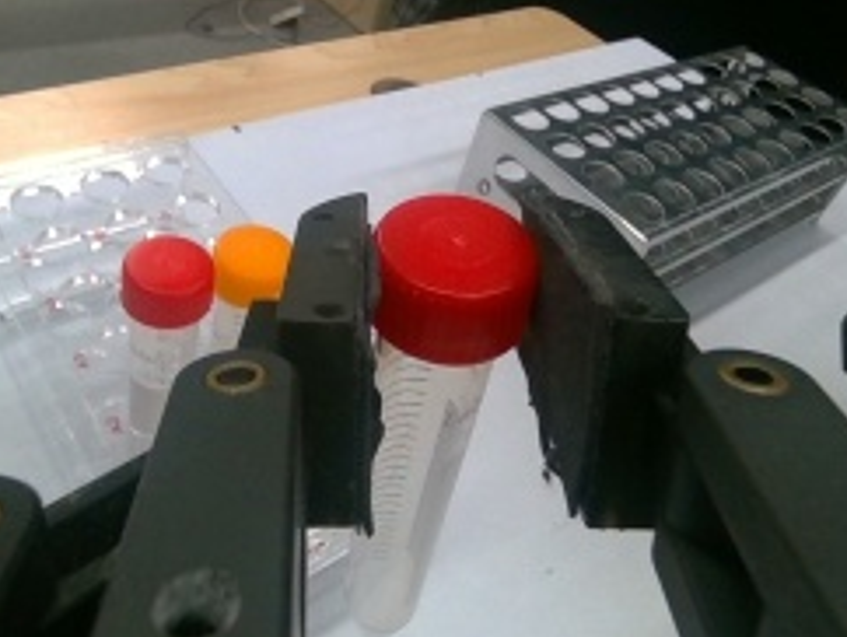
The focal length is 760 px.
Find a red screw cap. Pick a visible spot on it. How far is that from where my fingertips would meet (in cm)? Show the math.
Where the fingertips would meet: at (436, 291), depth ~ 11.2 cm
Red screw cap: at (169, 264), depth ~ 17.2 cm
Ahead = object depth - fingertip depth = 17.2 - 11.2 = 6.0 cm
Right of the fingertips ~ -5.4 cm
Down from the fingertips ~ -0.3 cm
Distance = sqrt(ahead**2 + right**2 + down**2) = sqrt(6.0**2 + (-5.4)**2 + (-0.3)**2) = 8.1 cm
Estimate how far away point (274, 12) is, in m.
2.075
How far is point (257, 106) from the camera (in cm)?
49.8
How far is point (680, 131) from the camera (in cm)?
38.5
